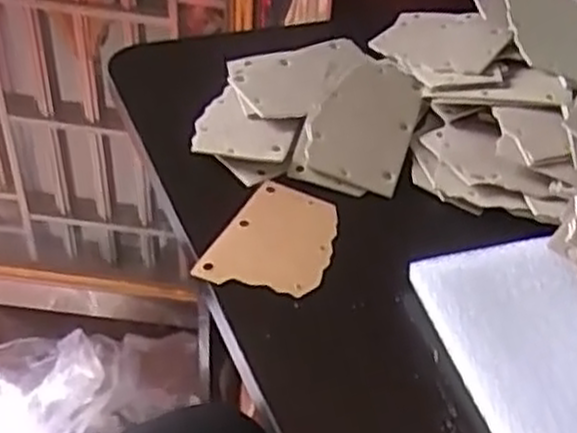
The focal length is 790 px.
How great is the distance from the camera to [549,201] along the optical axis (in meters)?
0.411

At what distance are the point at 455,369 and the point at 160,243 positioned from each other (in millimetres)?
781

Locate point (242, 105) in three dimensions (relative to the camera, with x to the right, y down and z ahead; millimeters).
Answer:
(-26, -64, 463)

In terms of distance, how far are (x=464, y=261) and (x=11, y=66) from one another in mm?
705

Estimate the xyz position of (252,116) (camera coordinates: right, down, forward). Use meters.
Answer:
(-0.020, -0.057, 0.459)

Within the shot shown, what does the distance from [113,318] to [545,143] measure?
90.1cm

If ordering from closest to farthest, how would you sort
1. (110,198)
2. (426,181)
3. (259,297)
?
(259,297) → (426,181) → (110,198)

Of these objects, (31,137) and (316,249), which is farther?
(31,137)

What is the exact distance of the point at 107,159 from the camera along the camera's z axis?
0.988 m

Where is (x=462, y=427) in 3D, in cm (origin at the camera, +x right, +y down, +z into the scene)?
(7.3, 8.9, 32.5)

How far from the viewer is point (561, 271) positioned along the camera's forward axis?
0.377 metres

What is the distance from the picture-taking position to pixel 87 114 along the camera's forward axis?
3.255ft

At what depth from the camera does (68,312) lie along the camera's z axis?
119.2cm

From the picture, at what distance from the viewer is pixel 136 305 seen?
118.3 cm

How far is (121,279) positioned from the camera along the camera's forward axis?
3.681 feet

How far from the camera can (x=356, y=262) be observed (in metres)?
0.397

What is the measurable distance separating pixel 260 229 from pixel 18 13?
0.565 m

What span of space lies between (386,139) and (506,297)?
0.121 meters

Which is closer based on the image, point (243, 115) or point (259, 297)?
point (259, 297)

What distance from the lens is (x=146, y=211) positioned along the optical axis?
3.529 feet

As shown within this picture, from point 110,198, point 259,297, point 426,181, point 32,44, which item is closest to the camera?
point 259,297

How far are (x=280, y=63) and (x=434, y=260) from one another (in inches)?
6.83

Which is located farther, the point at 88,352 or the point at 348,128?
the point at 88,352
